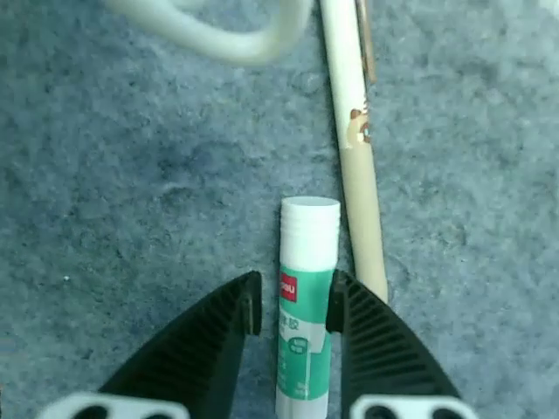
Of the pair the cream pen at column 358, row 175 and the spot at pixel column 394, row 403, the one farther out is the cream pen at column 358, row 175.
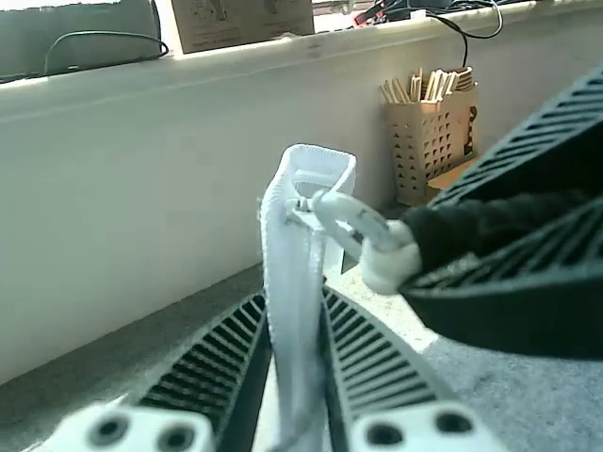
Of the pair the spot at pixel column 304, row 367 and the spot at pixel column 146, row 291, the one farther out is the spot at pixel column 146, row 291.
